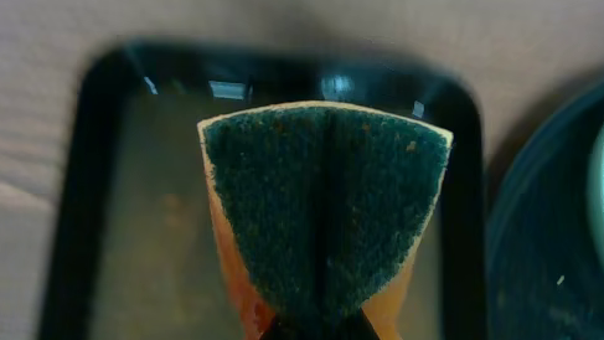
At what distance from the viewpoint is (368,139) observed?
78mm

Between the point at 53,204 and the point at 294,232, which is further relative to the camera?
the point at 53,204

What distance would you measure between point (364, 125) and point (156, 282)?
0.517 ft

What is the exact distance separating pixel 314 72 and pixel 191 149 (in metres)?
0.07

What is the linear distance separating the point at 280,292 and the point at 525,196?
0.20 metres

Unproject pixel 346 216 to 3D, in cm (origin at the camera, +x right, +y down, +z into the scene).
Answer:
(0.9, 0.9, 7.8)

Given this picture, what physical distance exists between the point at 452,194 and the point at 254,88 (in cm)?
11.9

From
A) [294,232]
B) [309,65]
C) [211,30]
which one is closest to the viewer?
[294,232]

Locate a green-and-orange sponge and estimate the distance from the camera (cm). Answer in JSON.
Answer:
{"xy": [325, 223], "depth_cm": 7.8}

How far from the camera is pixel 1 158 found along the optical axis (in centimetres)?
20.4

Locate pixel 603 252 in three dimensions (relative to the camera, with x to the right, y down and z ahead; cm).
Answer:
(17.3, 4.7, 22.1)

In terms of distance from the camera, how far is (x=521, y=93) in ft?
0.80

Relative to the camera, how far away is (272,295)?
0.254ft

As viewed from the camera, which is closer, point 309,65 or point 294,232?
point 294,232

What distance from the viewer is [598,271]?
219 millimetres

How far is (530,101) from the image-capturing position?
24.2 centimetres

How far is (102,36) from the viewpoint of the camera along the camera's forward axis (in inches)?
8.79

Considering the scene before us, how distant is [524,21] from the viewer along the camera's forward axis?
0.25 meters
